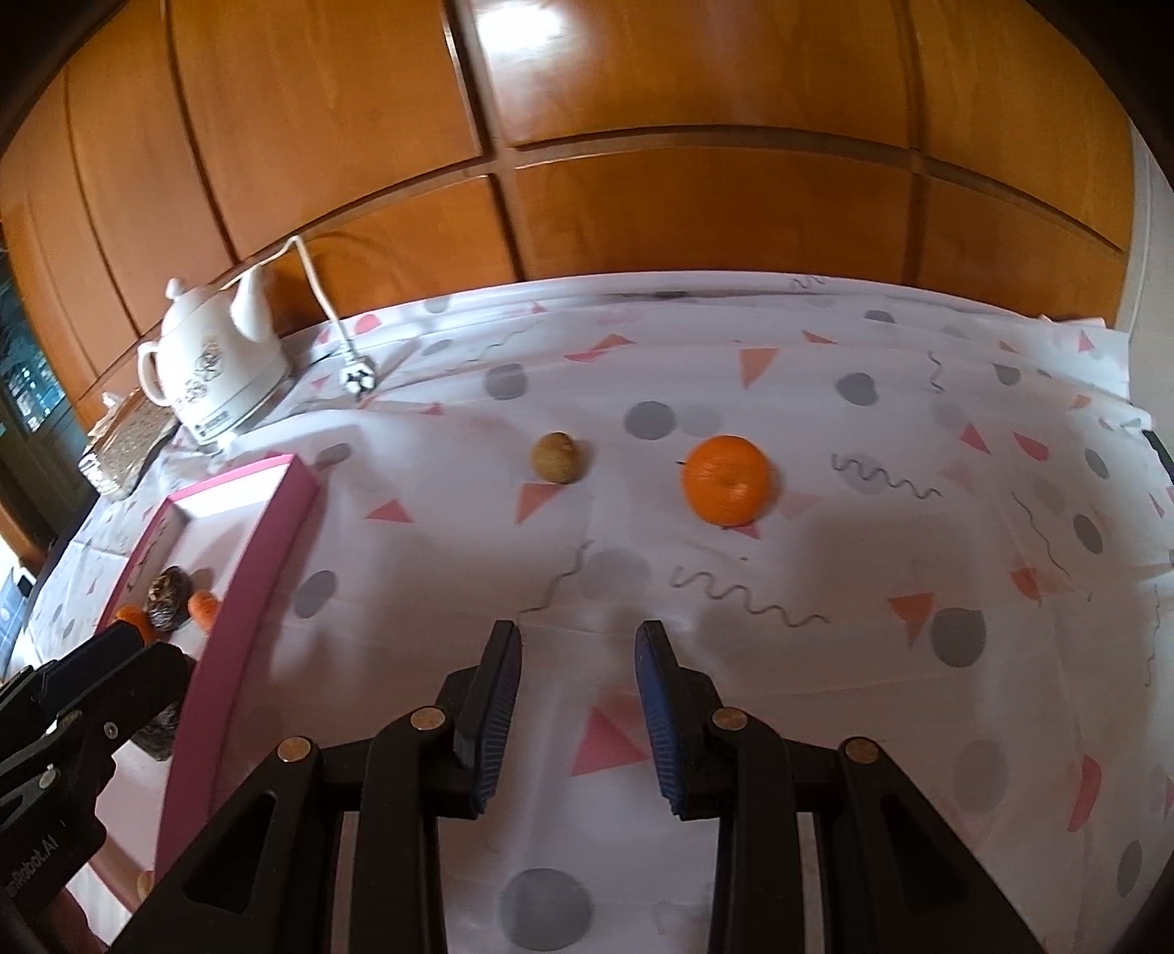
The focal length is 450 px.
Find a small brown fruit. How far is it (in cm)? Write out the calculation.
Location: (557, 458)
Edges: (537, 441), (579, 478)
Size in pixels = sqrt((579 - 537)**2 + (478 - 441)**2) = 56 px
True size ~ 2.9 cm
Depth = focal length * true size / size in pixels = 450 * 2.9 / 56 = 23.3 cm
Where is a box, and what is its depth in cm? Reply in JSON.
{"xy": [243, 587], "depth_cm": 18.8}
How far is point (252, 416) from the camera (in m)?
0.38
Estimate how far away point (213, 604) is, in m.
0.19
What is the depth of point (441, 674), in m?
0.17
